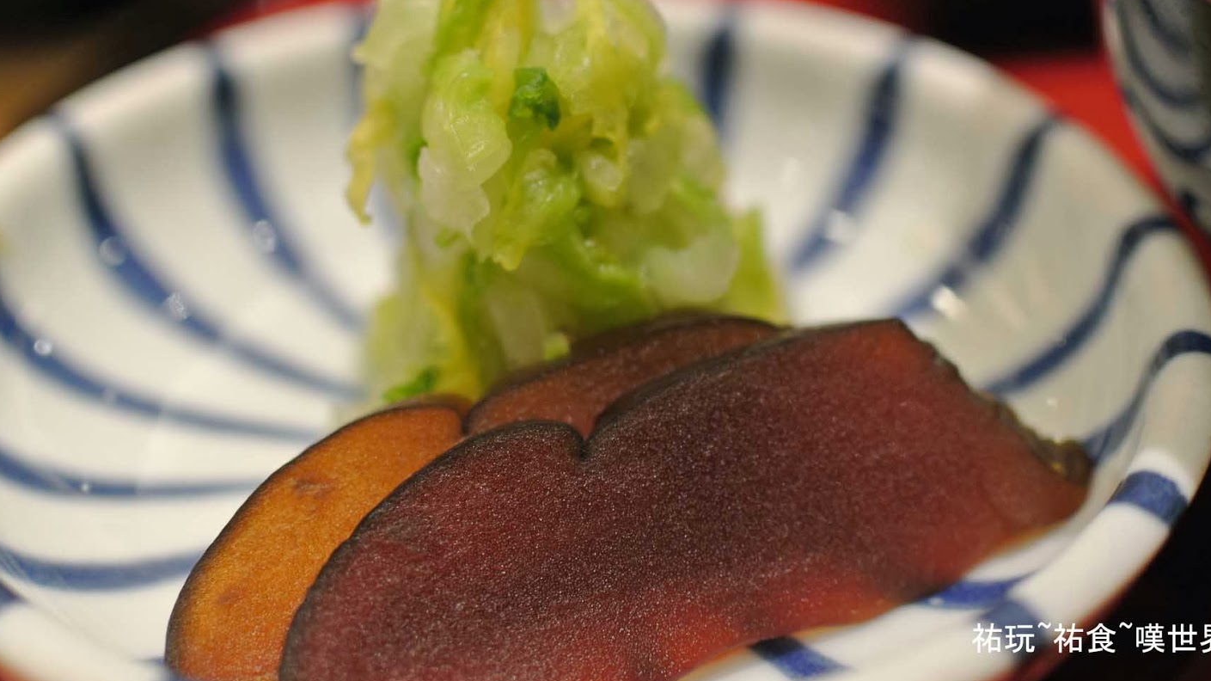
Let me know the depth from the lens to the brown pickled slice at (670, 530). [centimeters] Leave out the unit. 12.5
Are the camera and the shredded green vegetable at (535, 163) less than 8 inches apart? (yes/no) Yes
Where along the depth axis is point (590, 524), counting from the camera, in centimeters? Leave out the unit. 12.4
